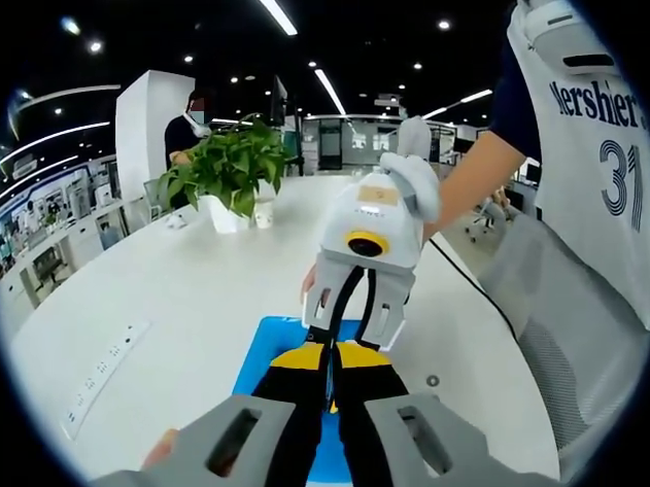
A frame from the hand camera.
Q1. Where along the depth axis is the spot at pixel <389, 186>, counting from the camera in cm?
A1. 14.4

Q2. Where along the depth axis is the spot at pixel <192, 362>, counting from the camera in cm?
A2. 21.3

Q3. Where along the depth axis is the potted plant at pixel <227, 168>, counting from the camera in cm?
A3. 48.4

